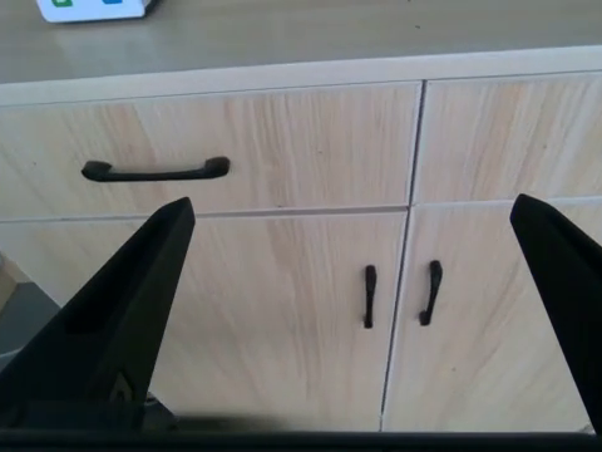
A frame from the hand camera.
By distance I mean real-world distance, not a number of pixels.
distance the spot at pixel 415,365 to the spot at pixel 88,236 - 52cm
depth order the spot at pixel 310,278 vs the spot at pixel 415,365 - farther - the spot at pixel 415,365
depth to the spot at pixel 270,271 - 51cm
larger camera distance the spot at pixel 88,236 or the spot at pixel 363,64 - the spot at pixel 88,236
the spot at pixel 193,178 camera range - 36cm
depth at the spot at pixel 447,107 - 32cm
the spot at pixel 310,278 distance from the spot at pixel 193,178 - 21cm
